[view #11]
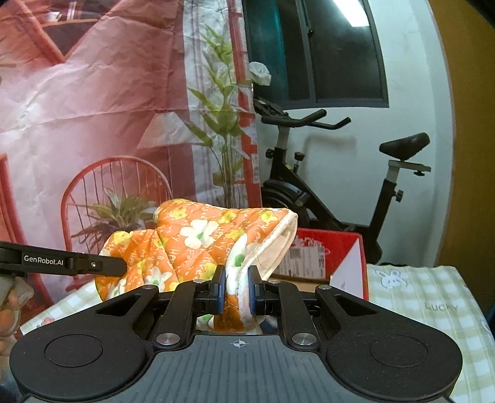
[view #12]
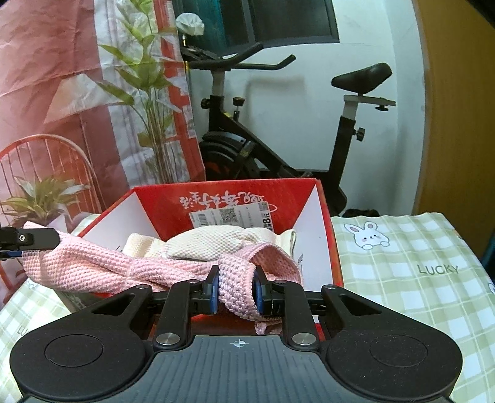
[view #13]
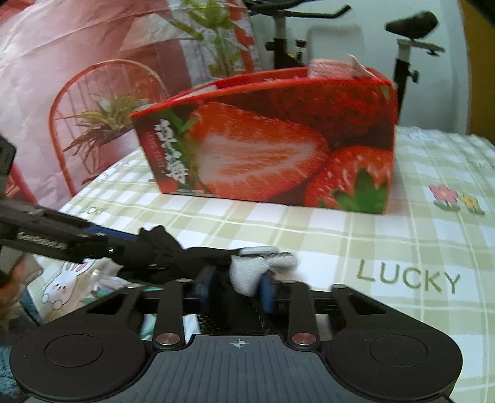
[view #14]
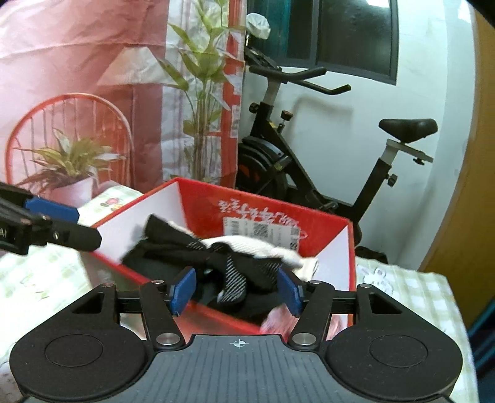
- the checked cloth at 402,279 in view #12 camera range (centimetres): 27
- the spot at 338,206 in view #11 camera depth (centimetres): 129
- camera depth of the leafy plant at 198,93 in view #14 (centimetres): 75
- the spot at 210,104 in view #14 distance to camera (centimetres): 82
